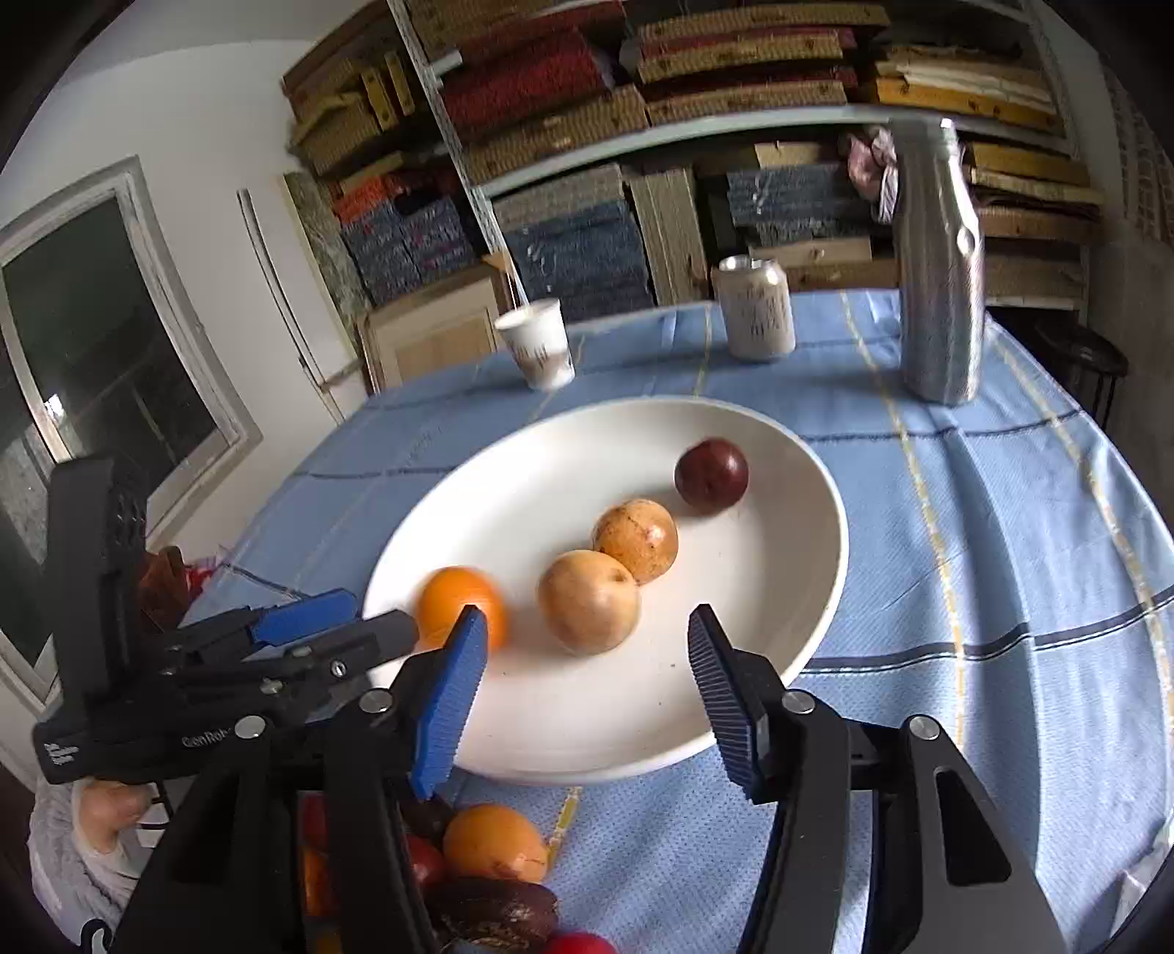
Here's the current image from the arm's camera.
Please check if the dark red fruit at (711, 478)'s width goes beyond 9 centimetres. (Y/N)
Answer:
N.
Which one is deeper in the image, the dark red fruit at (711, 478) or the paper cup at (532, 329)? Reply in plain English.
Answer:
Checking the paper cup at (532, 329) against the dark red fruit at (711, 478), the farther from the camera turns out to be the paper cup.
Guess how far the blue checked cloth is from the lens. Reply in plain English.
Answer:
The blue checked cloth lies at roughly 14.7 centimetres from the camera.
I want to know how far the white plate is from the camera. Reply in plain English.
Answer:
The white plate sits 17.7 centimetres from the camera.
